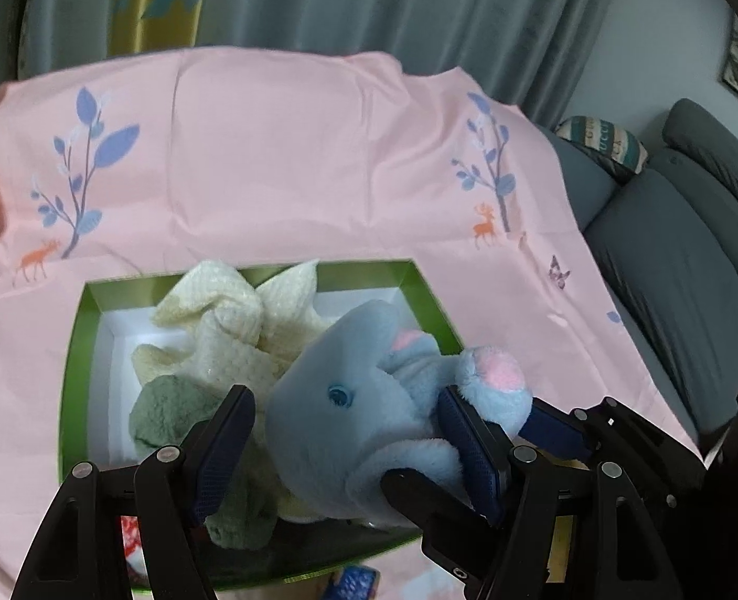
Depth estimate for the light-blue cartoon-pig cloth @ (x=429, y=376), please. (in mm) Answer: light-blue cartoon-pig cloth not found
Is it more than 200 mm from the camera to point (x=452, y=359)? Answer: no
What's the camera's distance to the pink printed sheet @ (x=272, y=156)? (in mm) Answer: 350 mm
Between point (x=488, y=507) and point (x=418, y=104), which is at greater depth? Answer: point (x=418, y=104)
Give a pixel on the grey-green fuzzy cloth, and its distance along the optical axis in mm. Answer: (x=167, y=408), 118 mm
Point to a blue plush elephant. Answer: (x=351, y=408)
